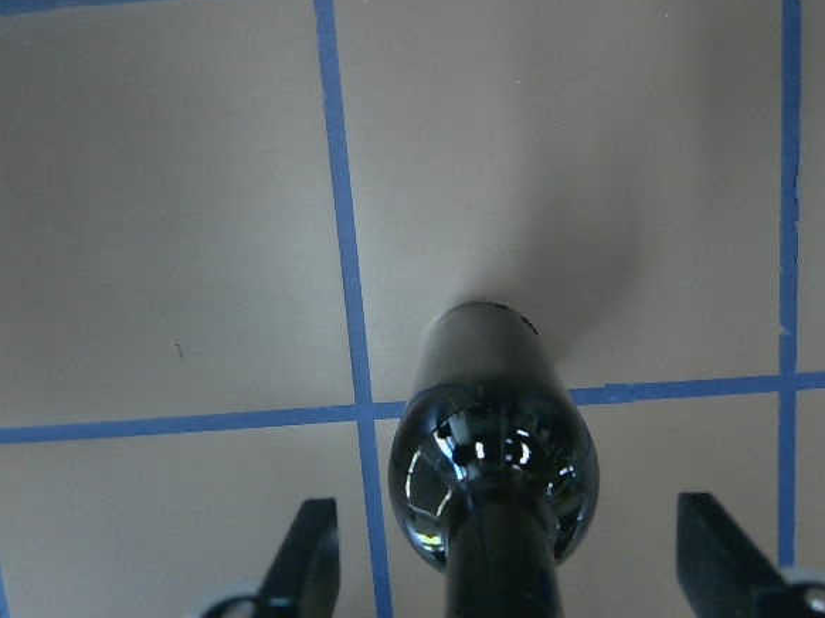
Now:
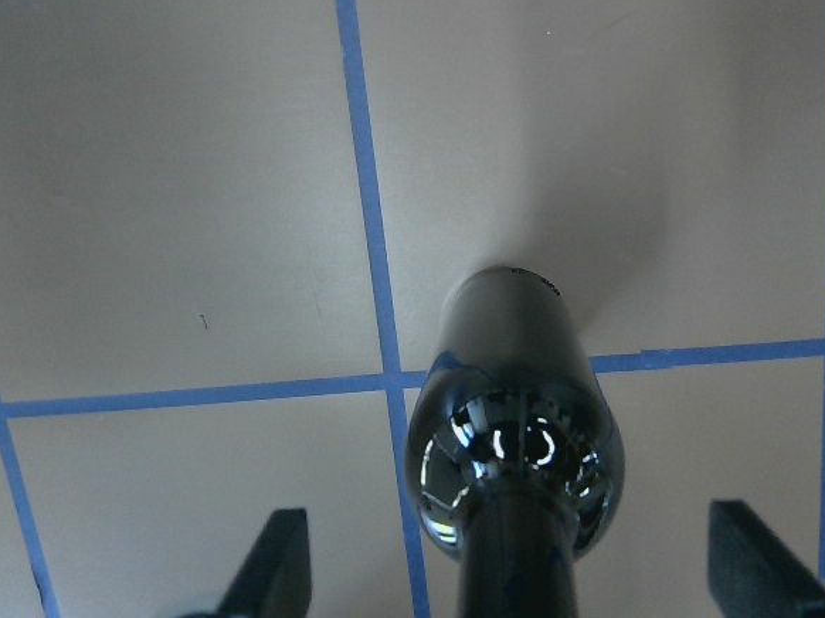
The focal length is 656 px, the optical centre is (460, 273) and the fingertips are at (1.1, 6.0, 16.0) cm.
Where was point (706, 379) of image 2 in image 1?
[668, 413]
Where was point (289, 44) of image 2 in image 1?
[272, 86]
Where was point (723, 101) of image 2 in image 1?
[683, 149]
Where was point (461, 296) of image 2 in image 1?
[437, 328]
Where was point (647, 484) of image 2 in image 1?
[615, 514]
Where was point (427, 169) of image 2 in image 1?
[403, 207]
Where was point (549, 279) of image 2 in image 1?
[522, 314]
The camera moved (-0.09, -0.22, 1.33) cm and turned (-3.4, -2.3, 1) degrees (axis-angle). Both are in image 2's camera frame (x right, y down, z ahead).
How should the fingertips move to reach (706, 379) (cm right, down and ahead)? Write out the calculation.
In image 1: (668, 413)
Lens distortion: small
Without the rotation = (668, 413) rotated by (3.4, 2.3, -1) degrees = (697, 371)
Parallax in x = 697 − 706 = -9 px, too small to triangulate
Depth by eye ≈ 35.9 cm
Right of the camera = (x − centre x) × depth ÷ focal length = (706 − 460) × 35.9 ÷ 656 = 13.5 cm
Down from the camera = (y − centre y) × depth ÷ focal length = (379 − 273) × 35.9 ÷ 656 = 5.8 cm
Offset = (right, down, depth) − fingertips = (13.5, 5.8, 35.9) − (1.1, 6.0, 16.0) = (12.4, -0.2, 19.9) cm
Between the fingers? no
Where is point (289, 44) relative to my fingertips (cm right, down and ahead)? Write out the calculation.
In image 1: (272, 86)
Lens distortion: small
Without the rotation = (272, 86) rotated by (3.4, 2.3, -1) degrees = (293, 49)
Parallax in y = 49 − 44 = 5 px, too small to triangulate
Depth by eye ≈ 33.1 cm
Right of the camera = (x − centre x) × depth ÷ focal length = (289 − 460) × 33.1 ÷ 656 = -8.6 cm
Down from the camera = (y − centre y) × depth ÷ focal length = (44 − 273) × 33.1 ÷ 656 = -11.6 cm
Offset = (right, down, depth) − fingertips = (-8.6, -11.6, 33.1) − (1.1, 6.0, 16.0) = (-9.7, -17.6, 17.1) cm
Between the fingers? no
